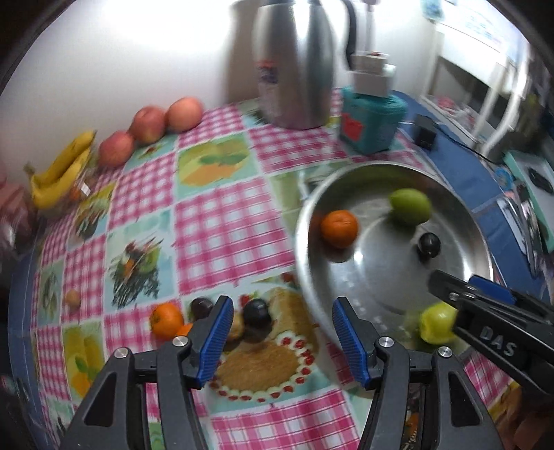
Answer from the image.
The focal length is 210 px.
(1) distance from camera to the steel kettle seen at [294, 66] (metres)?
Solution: The camera is 0.216 m from the steel kettle seen at [294, 66].
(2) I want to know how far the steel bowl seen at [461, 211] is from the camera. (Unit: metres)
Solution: The depth is 0.193 m.
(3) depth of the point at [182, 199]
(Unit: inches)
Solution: Estimated at 9.9 in.
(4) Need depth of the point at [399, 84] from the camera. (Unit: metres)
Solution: That's 0.397 m.
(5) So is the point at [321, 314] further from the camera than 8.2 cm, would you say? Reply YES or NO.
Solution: YES
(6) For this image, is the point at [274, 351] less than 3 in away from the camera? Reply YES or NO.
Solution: NO
